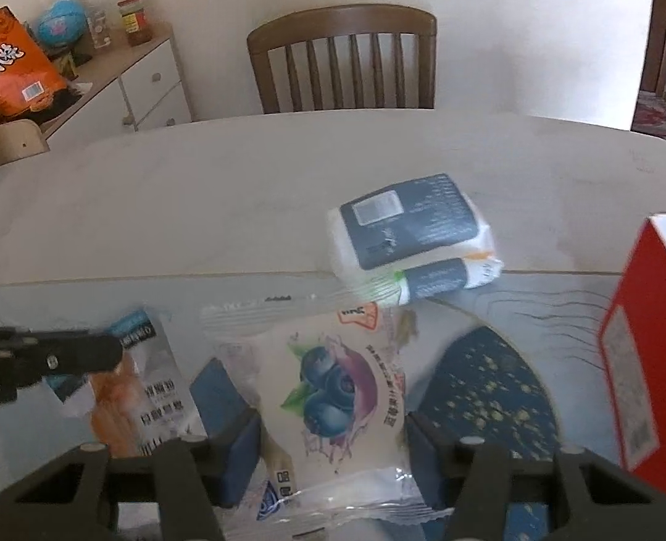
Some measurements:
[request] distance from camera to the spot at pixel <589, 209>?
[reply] About 398 mm
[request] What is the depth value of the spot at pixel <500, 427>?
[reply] About 254 mm
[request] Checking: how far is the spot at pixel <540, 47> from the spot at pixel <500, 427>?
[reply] About 1125 mm
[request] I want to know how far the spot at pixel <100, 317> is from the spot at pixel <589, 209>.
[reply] About 463 mm
